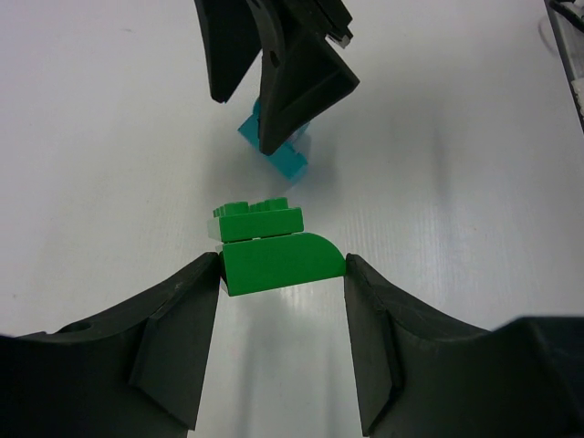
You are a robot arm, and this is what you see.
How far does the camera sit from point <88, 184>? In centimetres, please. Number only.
32.0
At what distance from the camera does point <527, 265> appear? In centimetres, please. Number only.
30.1
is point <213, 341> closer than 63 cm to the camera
Yes.
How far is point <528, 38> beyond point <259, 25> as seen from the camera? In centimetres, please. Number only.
21.5
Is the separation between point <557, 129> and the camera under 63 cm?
Yes.
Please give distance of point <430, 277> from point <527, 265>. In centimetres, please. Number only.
8.7
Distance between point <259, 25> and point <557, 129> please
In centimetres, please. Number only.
32.9
